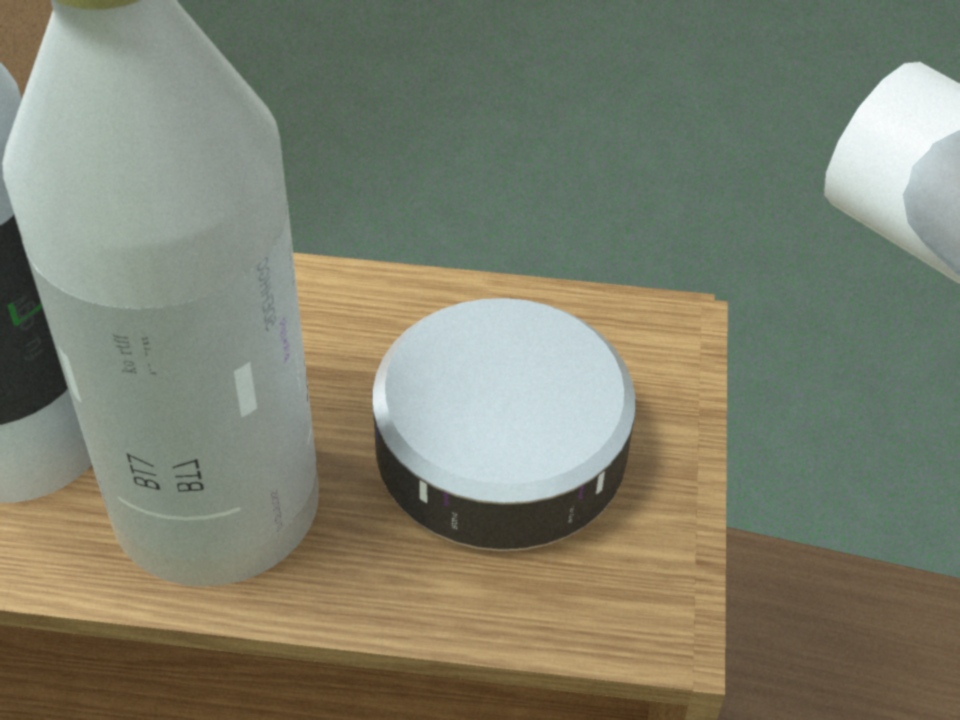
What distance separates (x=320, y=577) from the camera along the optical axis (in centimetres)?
45.2

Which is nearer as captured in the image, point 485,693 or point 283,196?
point 283,196

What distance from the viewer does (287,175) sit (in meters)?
2.260

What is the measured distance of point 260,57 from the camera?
245.4cm

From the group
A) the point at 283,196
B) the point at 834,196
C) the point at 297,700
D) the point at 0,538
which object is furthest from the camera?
the point at 297,700

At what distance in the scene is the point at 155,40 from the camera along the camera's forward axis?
32.0cm

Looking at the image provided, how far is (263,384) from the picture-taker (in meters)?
0.392

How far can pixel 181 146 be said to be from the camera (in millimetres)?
330

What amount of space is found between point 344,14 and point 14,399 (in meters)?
2.199

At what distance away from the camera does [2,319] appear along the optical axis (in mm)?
409

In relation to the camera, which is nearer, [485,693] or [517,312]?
[517,312]

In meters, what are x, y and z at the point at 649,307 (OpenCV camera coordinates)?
(0.063, -0.020, 0.531)

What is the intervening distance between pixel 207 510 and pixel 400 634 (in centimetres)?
7.2

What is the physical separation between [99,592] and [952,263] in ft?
0.963

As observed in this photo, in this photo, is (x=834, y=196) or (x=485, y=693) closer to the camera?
(x=834, y=196)

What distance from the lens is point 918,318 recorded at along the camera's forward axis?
208.7cm

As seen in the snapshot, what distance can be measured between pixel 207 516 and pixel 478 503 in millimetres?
81

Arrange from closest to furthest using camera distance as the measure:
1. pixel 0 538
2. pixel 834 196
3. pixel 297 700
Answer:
1. pixel 0 538
2. pixel 834 196
3. pixel 297 700

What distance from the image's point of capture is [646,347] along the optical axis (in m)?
0.518

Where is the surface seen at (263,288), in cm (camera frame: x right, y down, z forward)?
(-5.6, -1.8, 36.9)

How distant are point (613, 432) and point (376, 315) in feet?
0.387

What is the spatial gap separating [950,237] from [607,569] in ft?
0.506

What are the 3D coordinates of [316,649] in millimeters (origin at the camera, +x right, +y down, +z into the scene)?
(-50, 89, 437)
